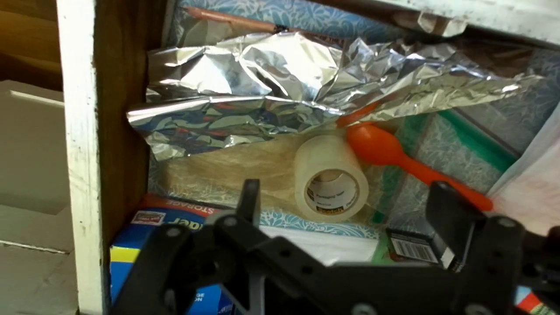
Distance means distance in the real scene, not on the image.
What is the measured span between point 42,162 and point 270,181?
1.155 feet

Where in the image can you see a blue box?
[124,274]

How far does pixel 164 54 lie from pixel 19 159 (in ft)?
1.110

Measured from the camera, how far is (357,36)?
0.238m

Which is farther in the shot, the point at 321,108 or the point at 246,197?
the point at 321,108

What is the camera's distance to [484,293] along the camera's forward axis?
0.074 m

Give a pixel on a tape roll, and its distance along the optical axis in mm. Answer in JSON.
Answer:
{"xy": [330, 183], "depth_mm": 271}

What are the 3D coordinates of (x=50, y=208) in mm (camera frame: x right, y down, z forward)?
(-263, 57, 365)

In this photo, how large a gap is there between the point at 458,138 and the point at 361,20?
13.3 centimetres

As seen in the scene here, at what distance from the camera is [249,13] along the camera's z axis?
0.239 m

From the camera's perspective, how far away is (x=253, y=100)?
9.07 inches

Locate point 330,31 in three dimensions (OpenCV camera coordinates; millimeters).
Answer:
(36, -96, 242)

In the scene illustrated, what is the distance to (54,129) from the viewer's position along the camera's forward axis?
0.534 meters

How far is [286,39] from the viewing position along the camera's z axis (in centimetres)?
23.5

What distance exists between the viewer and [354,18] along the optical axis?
9.32 inches

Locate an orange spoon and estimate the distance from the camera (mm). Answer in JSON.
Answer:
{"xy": [411, 162], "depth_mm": 283}

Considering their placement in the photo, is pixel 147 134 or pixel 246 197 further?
pixel 147 134

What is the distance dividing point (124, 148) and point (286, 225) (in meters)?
0.166

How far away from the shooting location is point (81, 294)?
25.8 centimetres

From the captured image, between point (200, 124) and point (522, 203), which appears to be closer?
point (200, 124)
